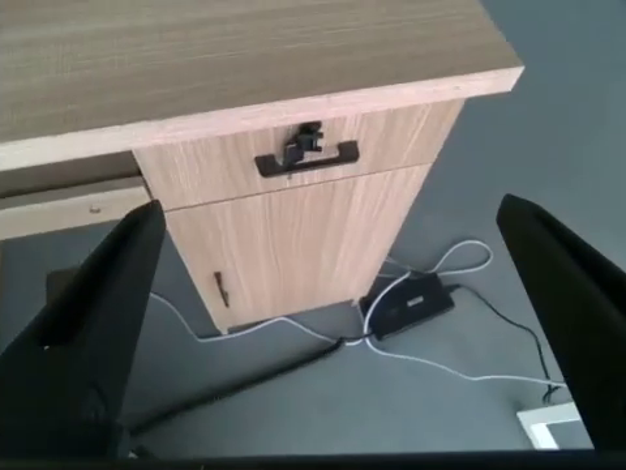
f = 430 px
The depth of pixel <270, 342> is 39 inches.
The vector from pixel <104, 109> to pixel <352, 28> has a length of 9 inches.
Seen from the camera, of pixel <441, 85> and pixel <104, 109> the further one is pixel <441, 85>.
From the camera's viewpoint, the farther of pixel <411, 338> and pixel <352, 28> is pixel <411, 338>.
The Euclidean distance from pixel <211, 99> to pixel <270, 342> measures 29 inches.
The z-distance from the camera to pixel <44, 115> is 13 inches.
